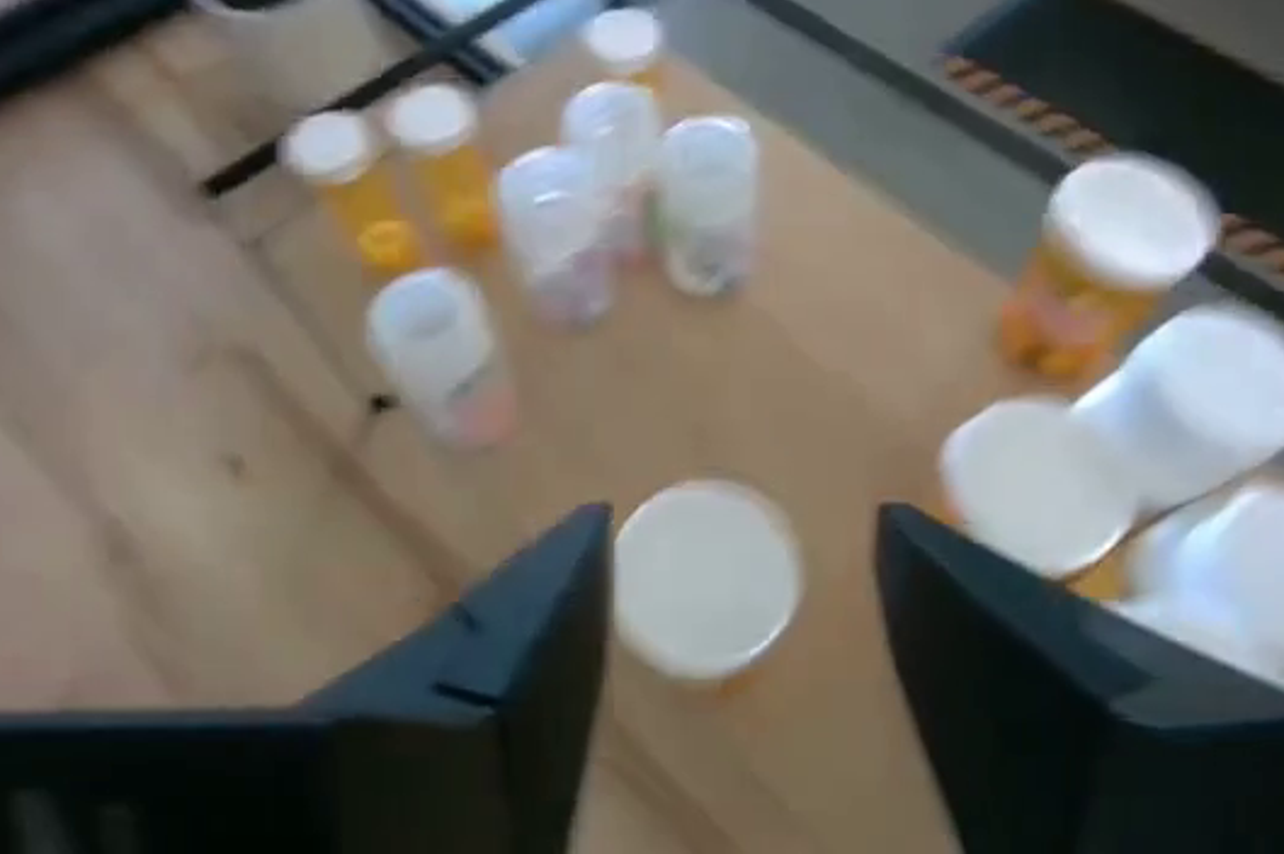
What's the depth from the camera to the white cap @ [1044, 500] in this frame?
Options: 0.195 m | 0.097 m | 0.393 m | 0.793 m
0.195 m
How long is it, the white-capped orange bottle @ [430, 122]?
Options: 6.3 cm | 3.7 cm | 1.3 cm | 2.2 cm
6.3 cm
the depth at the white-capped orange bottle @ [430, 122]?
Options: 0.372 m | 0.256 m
0.256 m
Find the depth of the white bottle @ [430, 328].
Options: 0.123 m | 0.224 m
0.224 m
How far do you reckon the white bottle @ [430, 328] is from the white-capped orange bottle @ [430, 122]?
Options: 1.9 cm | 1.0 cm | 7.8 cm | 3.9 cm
7.8 cm
